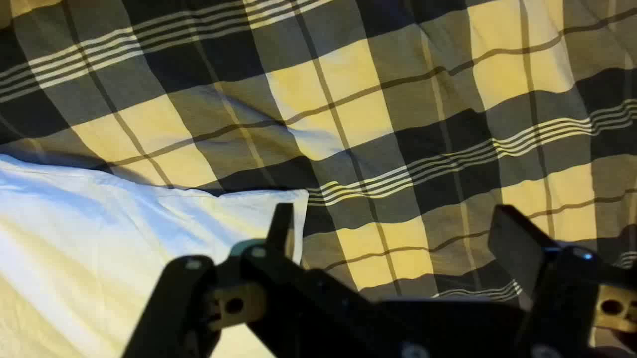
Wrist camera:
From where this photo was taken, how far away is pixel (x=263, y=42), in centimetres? About 50.0 centimetres.
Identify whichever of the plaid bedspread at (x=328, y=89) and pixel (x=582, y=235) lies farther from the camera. Pixel (x=582, y=235) is deeper.
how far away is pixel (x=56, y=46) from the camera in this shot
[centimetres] Maybe 49.0 centimetres.
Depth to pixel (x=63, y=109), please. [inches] 20.6 inches or so.
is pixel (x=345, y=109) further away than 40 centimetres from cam yep
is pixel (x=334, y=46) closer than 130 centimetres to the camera yep
